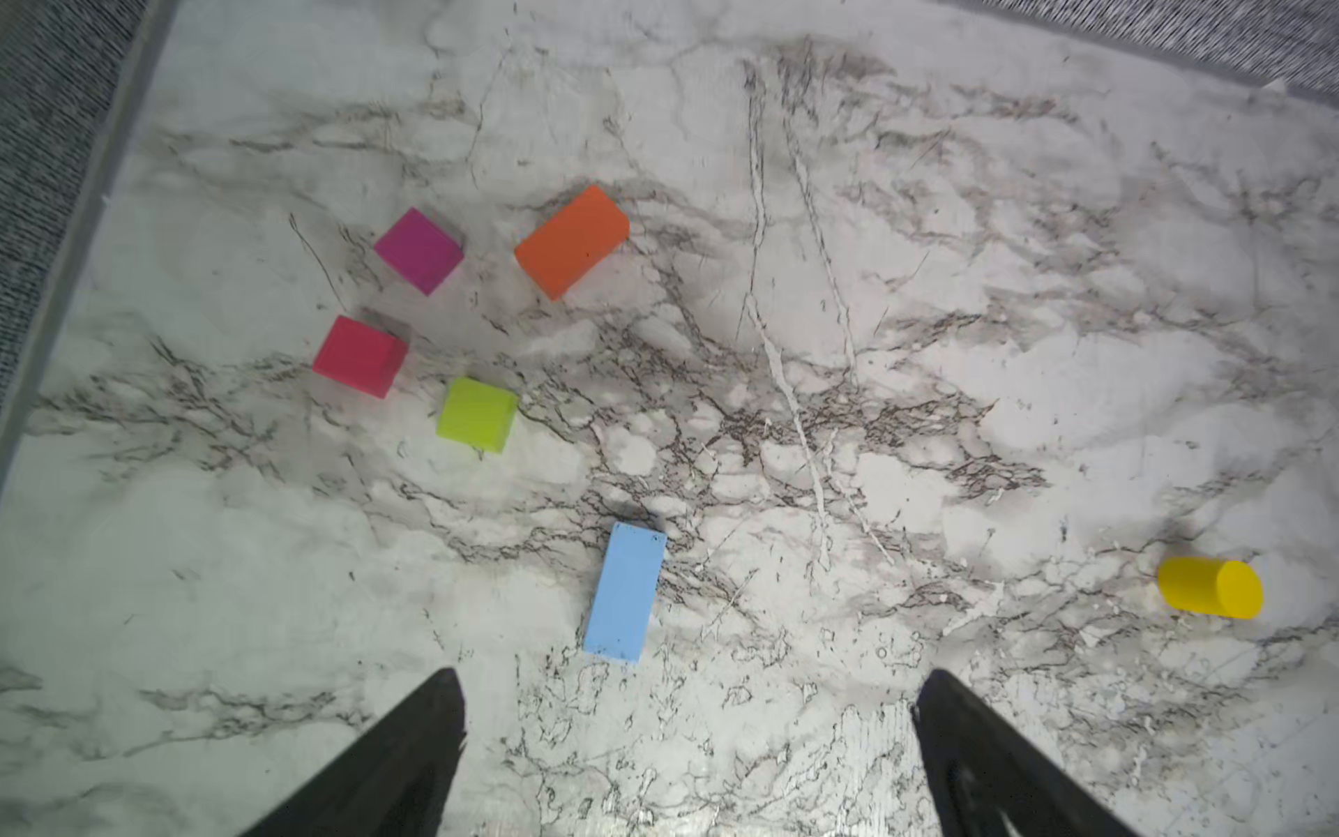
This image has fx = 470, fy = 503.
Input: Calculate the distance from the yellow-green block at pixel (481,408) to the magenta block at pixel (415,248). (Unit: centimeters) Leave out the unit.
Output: 9.0
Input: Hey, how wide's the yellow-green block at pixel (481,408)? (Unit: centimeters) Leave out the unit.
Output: 3.5
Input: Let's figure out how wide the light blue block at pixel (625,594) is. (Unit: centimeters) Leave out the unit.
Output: 2.8
